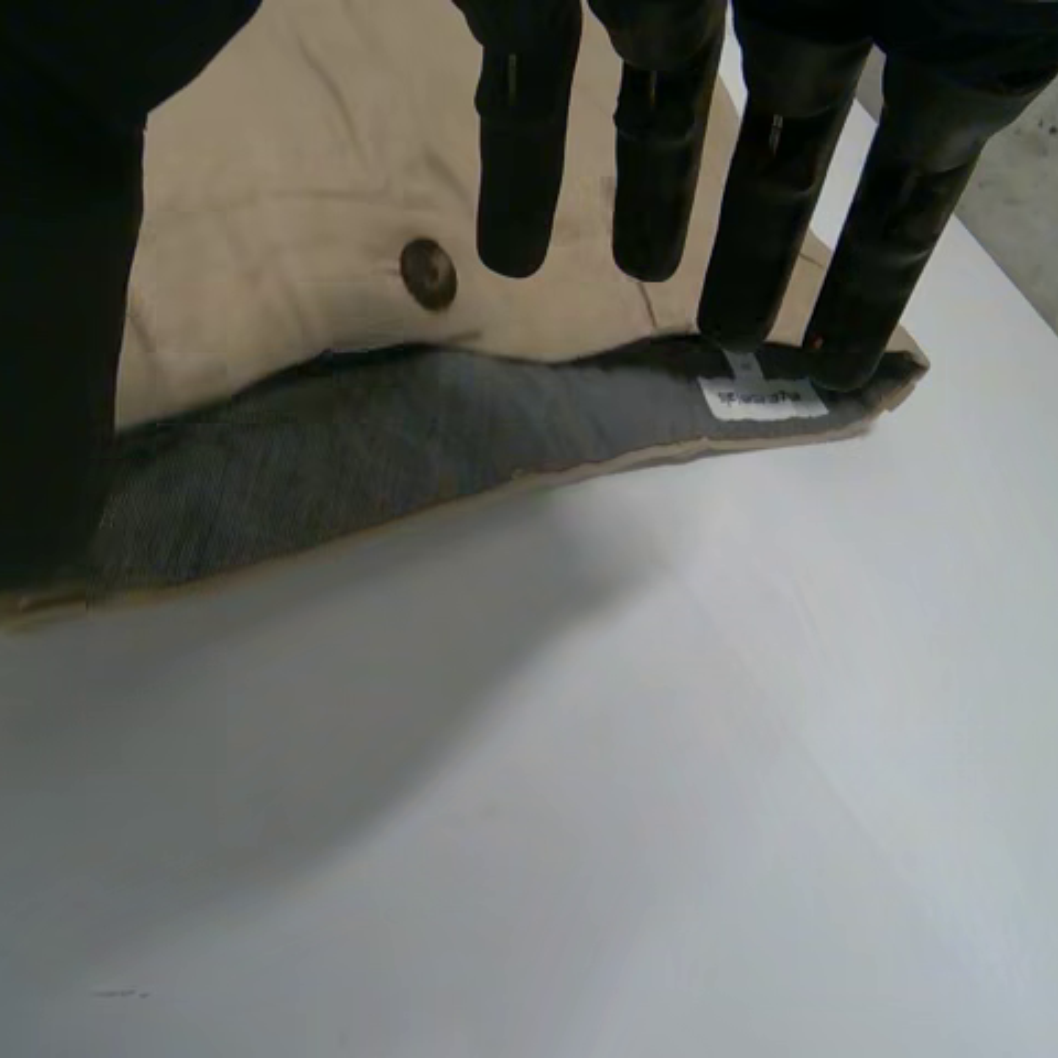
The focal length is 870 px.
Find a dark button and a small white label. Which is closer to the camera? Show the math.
Dark button: at (428, 270), depth ≈ 22.5 cm
Small white label: at (746, 397), depth ≈ 30.3 cm
Comparison: 22.5 < 30.3
Closer: dark button
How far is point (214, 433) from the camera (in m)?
0.171
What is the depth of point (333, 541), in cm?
17.6
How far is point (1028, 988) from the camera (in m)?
0.237
